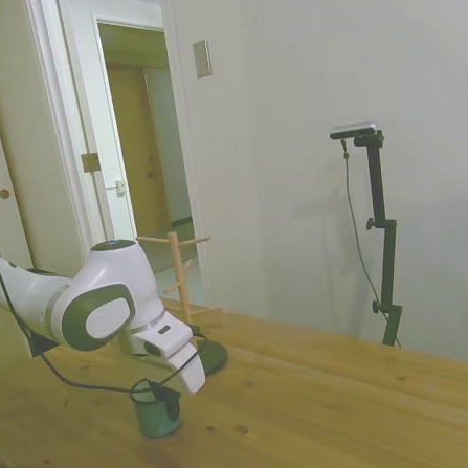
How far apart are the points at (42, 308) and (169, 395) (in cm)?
26.6
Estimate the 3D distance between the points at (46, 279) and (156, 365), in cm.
22.3
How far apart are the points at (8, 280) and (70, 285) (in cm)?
9.1
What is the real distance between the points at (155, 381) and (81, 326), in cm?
22.6
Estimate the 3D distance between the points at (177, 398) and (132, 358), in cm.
10.8
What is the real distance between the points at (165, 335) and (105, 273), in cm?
13.5
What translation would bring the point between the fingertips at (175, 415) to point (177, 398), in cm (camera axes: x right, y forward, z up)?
0.6, -1.9, 3.7
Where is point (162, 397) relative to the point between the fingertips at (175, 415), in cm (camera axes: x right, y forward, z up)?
-2.0, -2.4, 4.1
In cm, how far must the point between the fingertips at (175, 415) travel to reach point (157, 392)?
6.1
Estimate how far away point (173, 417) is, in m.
0.736
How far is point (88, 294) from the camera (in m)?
0.561
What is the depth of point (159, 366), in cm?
67.2
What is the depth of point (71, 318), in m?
0.545
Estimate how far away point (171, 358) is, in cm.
62.5
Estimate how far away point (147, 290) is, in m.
0.631
